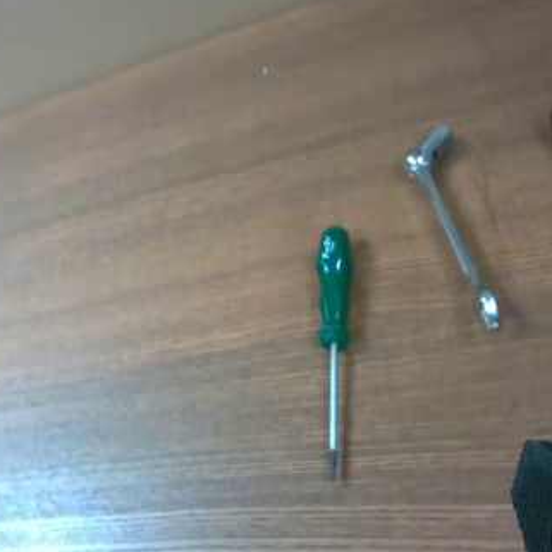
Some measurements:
Input: Give the along-axis distance from the fingertip plane to the silver wrench. (in millimetres) A rough figure will do.
Output: 247 mm
Input: Say whether the arm needs to shift left or right to align with the silver wrench.
Output: right
Input: Please estimate how far the green screwdriver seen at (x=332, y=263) lies ahead of the gripper tips along its pointing axis. (in millimetres) A rough figure will do.
Output: 191 mm
Input: Check whether the green screwdriver lies right of the TCP. Write 1 for yes and 0 for no.
Output: 1
